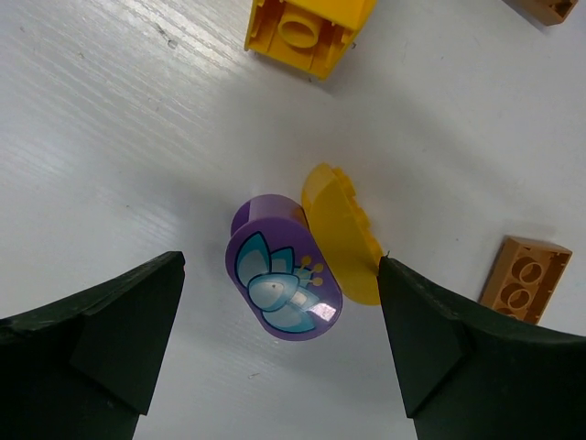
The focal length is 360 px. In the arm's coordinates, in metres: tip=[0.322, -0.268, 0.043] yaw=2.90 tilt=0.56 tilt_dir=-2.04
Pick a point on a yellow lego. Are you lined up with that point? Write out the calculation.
Yellow lego: pixel (306, 34)
Going straight down, the gripper lands at: (278, 263)
Error right in the image ≈ 0.009 m
Error up in the image ≈ 0.085 m
Image right, in the arm's axes = (cos(yaw), sin(yaw)) = (cos(2.90), sin(2.90)) = (-0.971, 0.239)
Image up, in the arm's axes = (-sin(yaw), cos(yaw)) = (-0.239, -0.971)
Move = error right × image right + error up × image up = 0.009 × (-0.971, 0.239) + 0.085 × (-0.239, -0.971) = (-0.029, -0.080) m
New position = tip + move = (0.322, -0.268) + (-0.029, -0.080) = (0.293, -0.348) m
Length of the move = √((-0.029)² + (-0.080)²) = 0.085 m
Lined up (within 0.02 m)? 0.085 ≥ 0.02, so no
